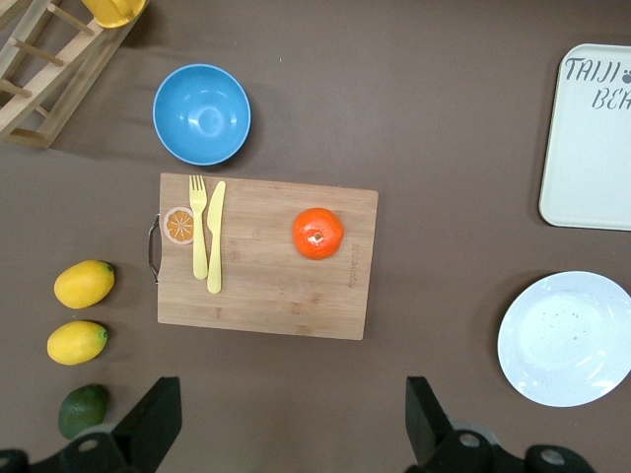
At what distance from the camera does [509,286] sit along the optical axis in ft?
2.00

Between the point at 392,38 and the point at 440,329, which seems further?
the point at 440,329

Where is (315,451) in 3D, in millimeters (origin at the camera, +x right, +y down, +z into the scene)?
(-6, 363, 652)

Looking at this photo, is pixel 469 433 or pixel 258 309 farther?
pixel 258 309

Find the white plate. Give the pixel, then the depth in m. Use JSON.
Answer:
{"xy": [570, 338], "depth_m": 0.618}

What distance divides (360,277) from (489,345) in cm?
24.7

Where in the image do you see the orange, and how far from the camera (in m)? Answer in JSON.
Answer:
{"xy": [318, 233], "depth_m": 0.532}

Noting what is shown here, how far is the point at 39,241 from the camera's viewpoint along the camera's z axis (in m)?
0.60

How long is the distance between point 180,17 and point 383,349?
598mm

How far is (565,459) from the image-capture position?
93 millimetres

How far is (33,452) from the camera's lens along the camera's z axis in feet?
2.15

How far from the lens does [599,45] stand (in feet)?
1.82

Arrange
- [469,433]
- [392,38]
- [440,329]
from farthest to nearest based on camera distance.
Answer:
[440,329]
[392,38]
[469,433]

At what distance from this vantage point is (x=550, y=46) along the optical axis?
0.56 metres

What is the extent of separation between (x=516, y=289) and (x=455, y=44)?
389 millimetres

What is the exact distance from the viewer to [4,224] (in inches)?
23.66

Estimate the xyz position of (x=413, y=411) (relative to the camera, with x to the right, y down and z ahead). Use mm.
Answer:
(34, 61, 136)

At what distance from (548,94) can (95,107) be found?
2.249 feet

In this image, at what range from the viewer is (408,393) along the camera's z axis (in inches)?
5.68
